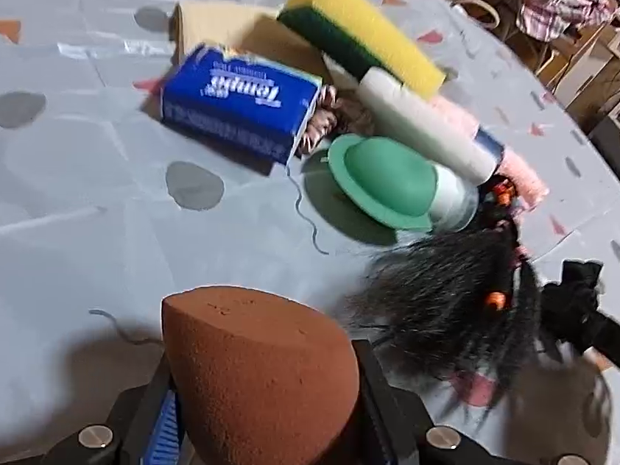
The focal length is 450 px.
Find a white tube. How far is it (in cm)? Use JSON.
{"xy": [425, 122], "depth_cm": 24.9}
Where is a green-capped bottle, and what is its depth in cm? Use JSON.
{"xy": [385, 181], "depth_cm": 22.9}
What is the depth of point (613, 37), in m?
1.522
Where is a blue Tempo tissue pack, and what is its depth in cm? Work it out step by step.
Position in the image: (238, 104)
Opposite edges: (168, 75), (307, 126)
Size in pixels = sqrt((307 - 168)**2 + (126 - 75)**2) = 148 px
Physical size ~ 7.6 cm
Distance from the camera = focal length * physical size / size in pixels = 450 * 7.6 / 148 = 23.1 cm
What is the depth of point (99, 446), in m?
0.071
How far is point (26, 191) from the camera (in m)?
0.170
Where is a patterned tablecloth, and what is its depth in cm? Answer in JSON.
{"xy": [43, 188], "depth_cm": 17.5}
